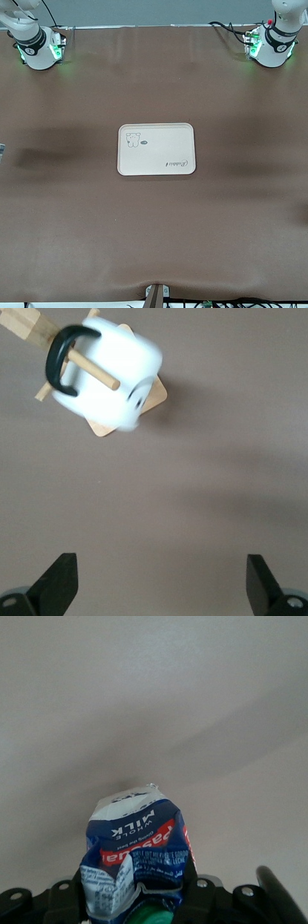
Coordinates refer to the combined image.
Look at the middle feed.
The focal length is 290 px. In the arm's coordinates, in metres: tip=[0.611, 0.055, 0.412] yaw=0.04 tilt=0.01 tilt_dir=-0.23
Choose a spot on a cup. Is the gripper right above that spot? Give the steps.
Cup: pixel (129, 362)
Spot straight below the gripper: (173, 473)
Gap right in the image ≈ -0.035 m
Gap up in the image ≈ 0.148 m
Image right, in the arm's axes = (cos(yaw), sin(yaw)) = (cos(0.04), sin(0.04)) = (0.999, 0.040)
Image up, in the arm's axes = (-sin(yaw), cos(yaw)) = (-0.040, 0.999)
Move = gap right * image right + gap up * image up = -0.035 * (0.999, 0.040) + 0.148 * (-0.040, 0.999) = (-0.041, 0.146) m
Goal = tip + move = (0.611, 0.055) + (-0.041, 0.146) = (0.570, 0.201) m
Distance to move = sqrt((-0.041)^2 + 0.146^2) = 0.152 m
Lined up (within 0.02 m)? 0.152 >= 0.02, so no
